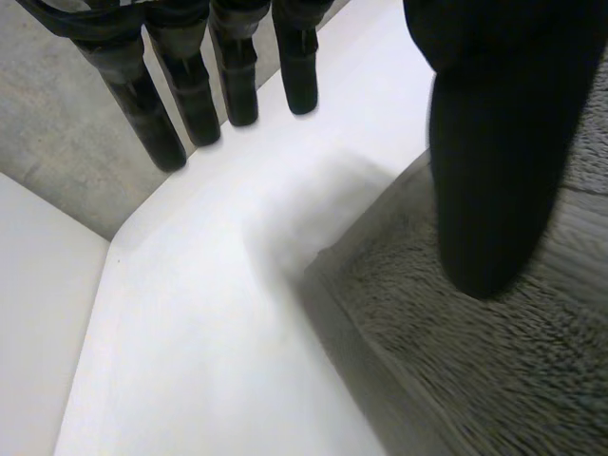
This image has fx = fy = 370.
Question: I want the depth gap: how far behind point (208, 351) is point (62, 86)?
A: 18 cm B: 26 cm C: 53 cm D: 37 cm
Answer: B

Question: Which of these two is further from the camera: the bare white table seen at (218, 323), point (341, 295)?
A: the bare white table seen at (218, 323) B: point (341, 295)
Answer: A

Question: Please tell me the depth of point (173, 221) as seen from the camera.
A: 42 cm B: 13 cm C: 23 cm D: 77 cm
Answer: A

